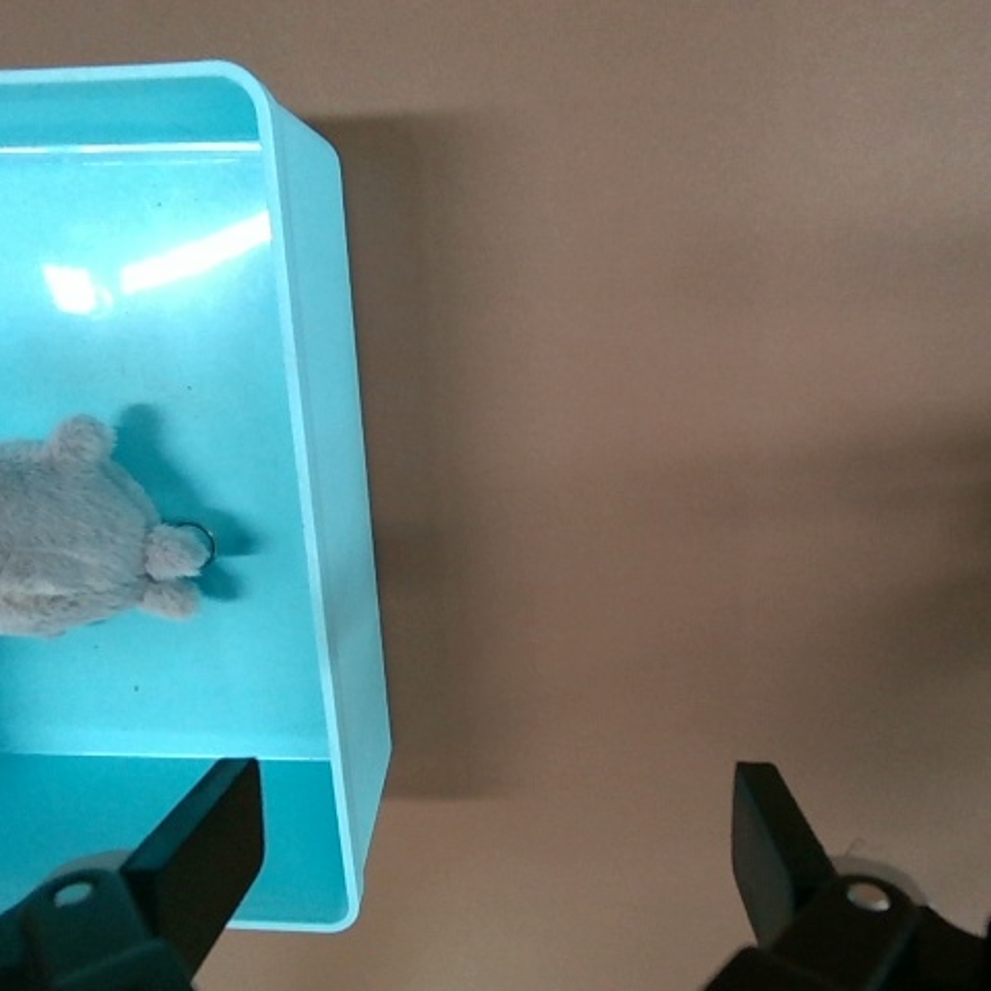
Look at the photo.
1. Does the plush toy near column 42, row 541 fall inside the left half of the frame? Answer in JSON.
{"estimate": "yes"}
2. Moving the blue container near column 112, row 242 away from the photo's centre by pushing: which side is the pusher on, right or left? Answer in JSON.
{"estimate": "right"}
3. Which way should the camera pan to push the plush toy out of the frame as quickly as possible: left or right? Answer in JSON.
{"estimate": "right"}
